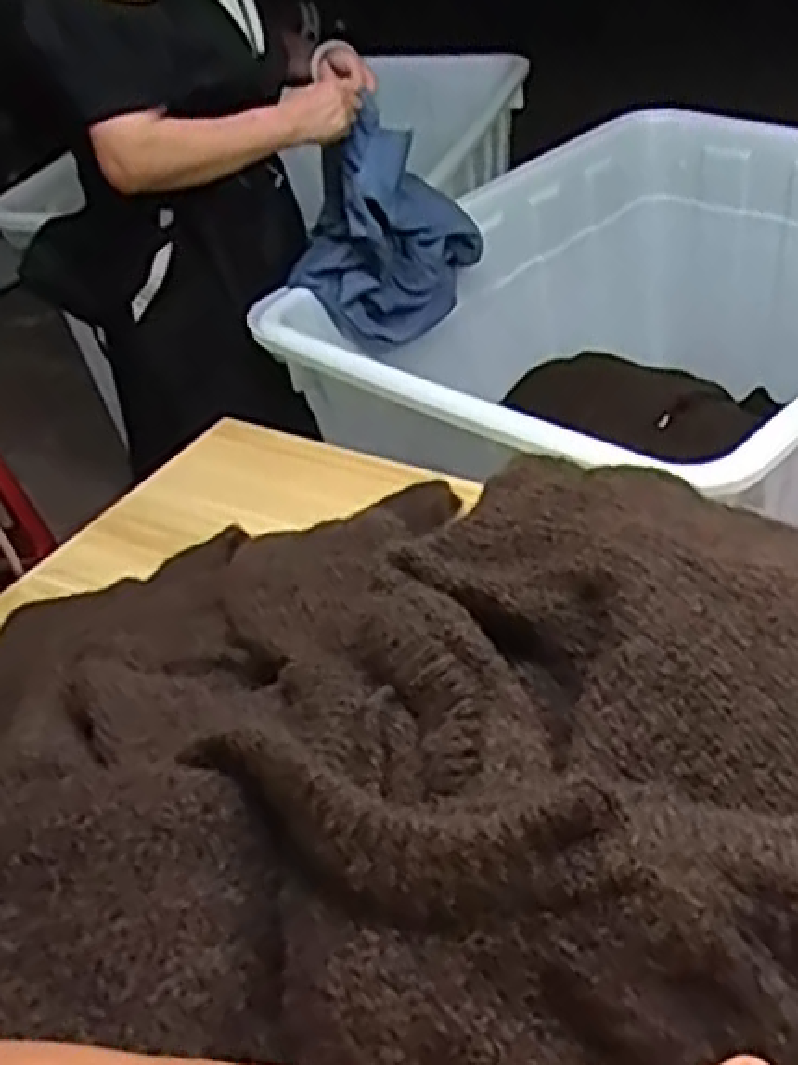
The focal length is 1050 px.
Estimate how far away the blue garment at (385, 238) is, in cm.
149.6
